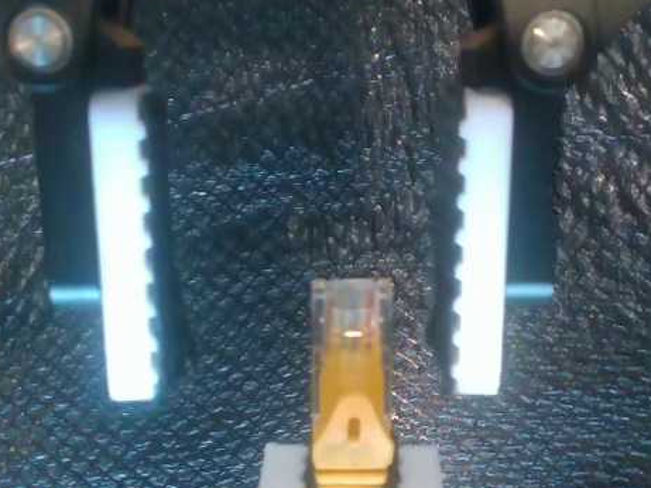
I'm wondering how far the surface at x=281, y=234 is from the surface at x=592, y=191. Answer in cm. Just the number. 16.3
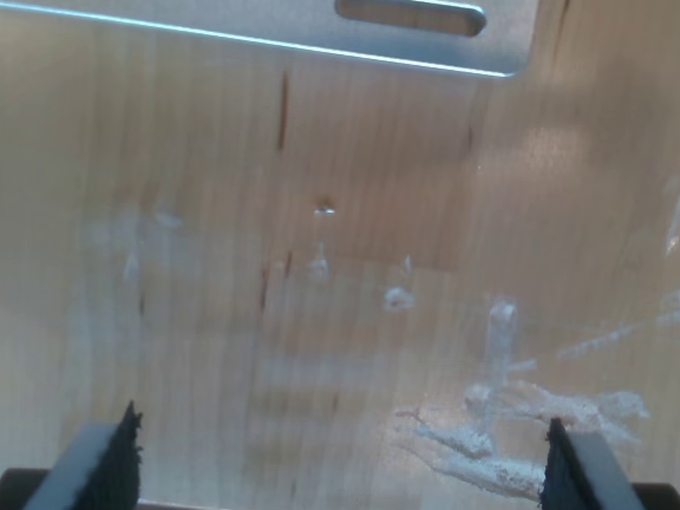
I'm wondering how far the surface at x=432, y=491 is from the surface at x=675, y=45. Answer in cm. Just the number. 11.7
